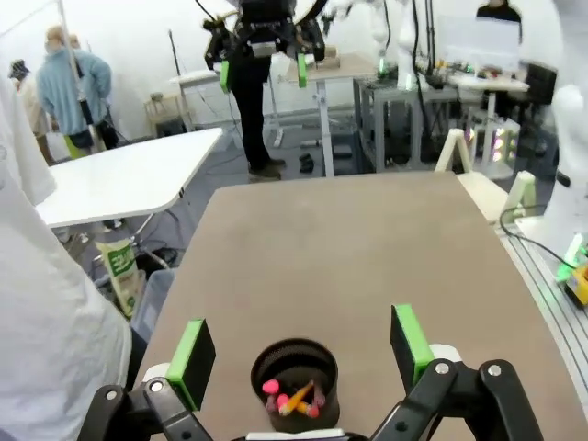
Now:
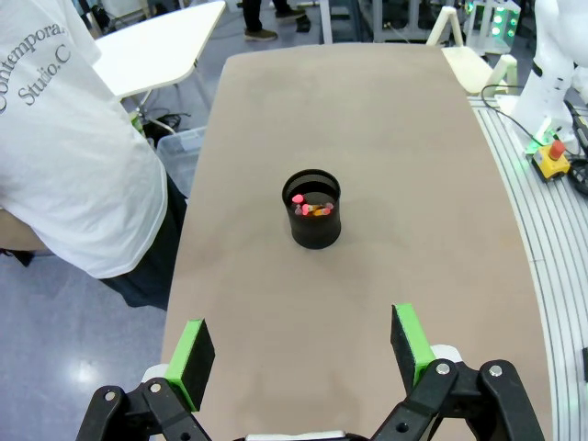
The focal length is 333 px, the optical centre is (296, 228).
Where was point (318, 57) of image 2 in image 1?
[319, 189]
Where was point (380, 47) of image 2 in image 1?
[388, 176]
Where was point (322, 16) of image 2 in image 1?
[325, 153]
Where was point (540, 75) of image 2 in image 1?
[568, 185]
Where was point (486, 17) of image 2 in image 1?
[487, 142]
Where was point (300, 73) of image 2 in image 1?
[295, 208]
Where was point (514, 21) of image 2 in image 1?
[513, 142]
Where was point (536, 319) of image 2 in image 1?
out of view
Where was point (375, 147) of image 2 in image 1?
[385, 299]
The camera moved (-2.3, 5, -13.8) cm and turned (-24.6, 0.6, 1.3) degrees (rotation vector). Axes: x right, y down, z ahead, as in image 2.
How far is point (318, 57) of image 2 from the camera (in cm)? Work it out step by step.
Match in image 1: (319, 189)
Lens distortion: too large to triangulate
Estimated depth ≈ 79.3 cm
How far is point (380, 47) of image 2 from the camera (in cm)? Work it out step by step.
Match in image 1: (388, 176)
Lens distortion: too large to triangulate
Estimated depth ≈ 79.3 cm
